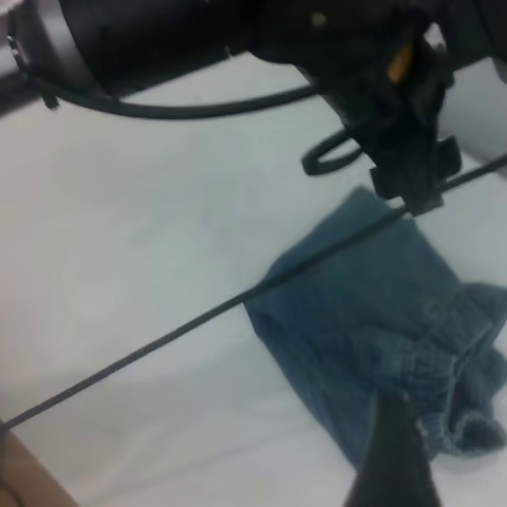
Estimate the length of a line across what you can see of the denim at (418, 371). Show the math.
Real size ≈ 23.1 cm
Endpoints: (351, 249), (464, 455)
Size in the image = √((464 − 351)² + (455 − 249)²) = 235 px
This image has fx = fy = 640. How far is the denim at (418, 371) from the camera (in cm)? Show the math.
Distance from the camera = focal length × real size ÷ size in the image = 640 × 23.1 ÷ 235 = 62.9 cm
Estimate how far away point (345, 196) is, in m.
0.774
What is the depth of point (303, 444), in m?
0.637
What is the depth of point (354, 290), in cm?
64.1
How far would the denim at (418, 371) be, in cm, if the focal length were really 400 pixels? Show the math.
Distance from the camera = focal length × real size ÷ size in the image = 400 × 23.1 ÷ 235 = 39.3 cm
